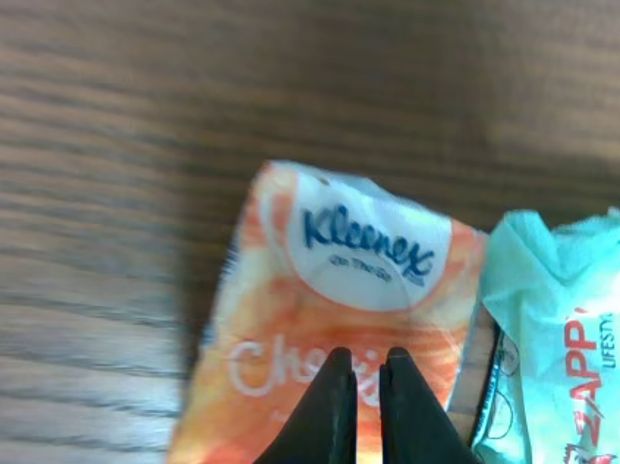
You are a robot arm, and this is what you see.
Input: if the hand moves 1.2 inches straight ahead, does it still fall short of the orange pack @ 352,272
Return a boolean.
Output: False
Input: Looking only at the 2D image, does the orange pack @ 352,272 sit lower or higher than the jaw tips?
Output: Higher
